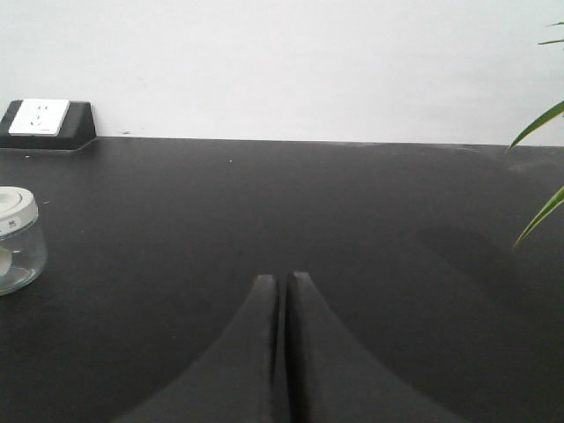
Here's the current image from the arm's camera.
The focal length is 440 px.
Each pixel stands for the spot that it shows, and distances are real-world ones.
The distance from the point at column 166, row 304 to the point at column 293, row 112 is 544 millimetres.
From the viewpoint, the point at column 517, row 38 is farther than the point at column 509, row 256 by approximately 308 millimetres.
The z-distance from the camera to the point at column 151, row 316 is 390 millimetres.
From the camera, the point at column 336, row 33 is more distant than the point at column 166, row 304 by 392 millimetres.
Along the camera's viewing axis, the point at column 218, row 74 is 829 millimetres out.
